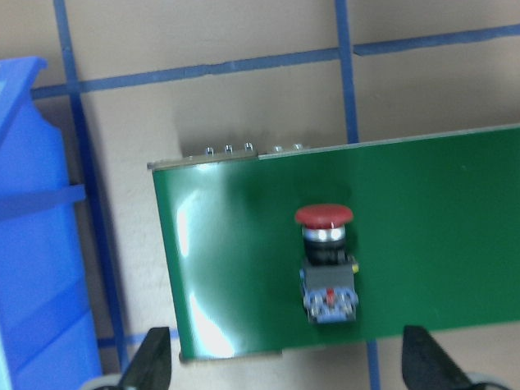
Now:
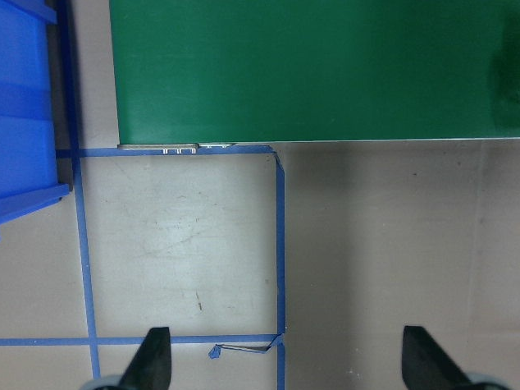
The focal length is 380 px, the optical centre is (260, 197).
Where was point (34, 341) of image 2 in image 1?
out of view
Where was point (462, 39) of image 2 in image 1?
out of view
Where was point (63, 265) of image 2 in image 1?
out of view
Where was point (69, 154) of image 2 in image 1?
[113, 343]
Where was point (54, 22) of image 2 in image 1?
[82, 197]
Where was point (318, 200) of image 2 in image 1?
hidden
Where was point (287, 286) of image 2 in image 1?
out of view
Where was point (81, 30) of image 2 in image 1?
[116, 199]
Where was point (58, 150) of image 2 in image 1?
[100, 339]
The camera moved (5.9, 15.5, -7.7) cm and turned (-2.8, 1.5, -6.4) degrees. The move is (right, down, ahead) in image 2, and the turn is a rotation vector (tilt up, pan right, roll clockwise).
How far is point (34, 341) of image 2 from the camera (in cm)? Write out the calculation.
Same point in image 1: out of view, so can't triangulate
Depth ≈ 48.7 cm
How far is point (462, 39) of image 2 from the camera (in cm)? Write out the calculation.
Same point in image 1: out of view, so can't triangulate
Depth ≈ 36.2 cm
